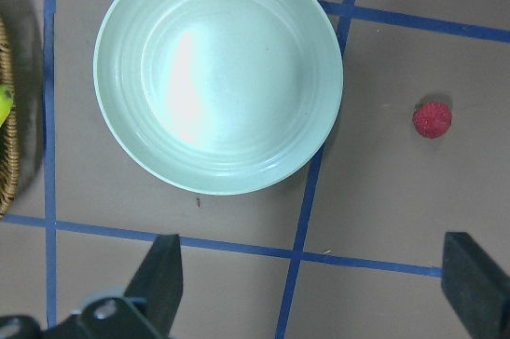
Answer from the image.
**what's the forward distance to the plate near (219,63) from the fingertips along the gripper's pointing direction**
22.1 cm

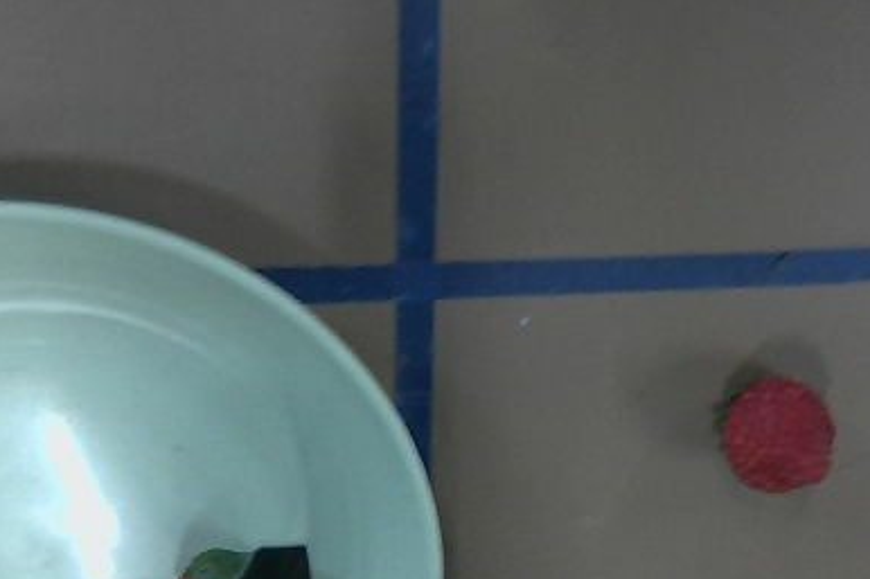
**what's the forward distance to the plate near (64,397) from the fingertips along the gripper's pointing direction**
9.4 cm

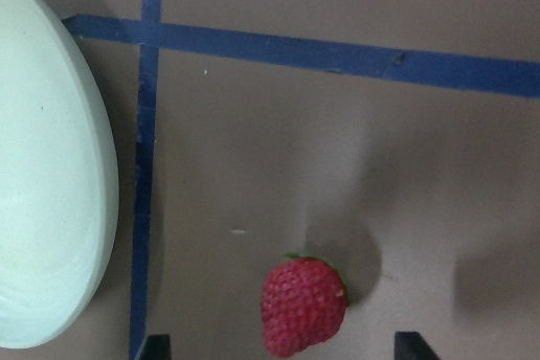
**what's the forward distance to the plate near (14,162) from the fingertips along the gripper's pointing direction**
9.5 cm

